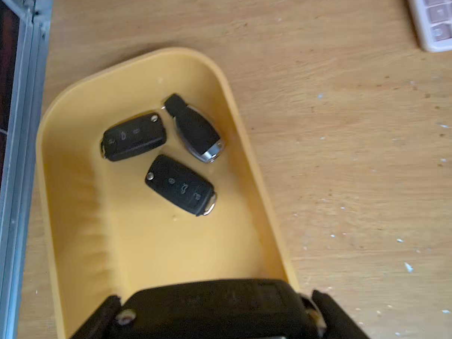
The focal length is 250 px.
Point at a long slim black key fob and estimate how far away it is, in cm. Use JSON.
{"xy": [204, 144], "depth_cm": 24.3}
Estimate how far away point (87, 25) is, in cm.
31.8
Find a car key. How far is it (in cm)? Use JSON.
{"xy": [177, 183], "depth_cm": 23.6}
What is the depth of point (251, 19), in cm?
28.9
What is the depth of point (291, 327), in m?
0.067
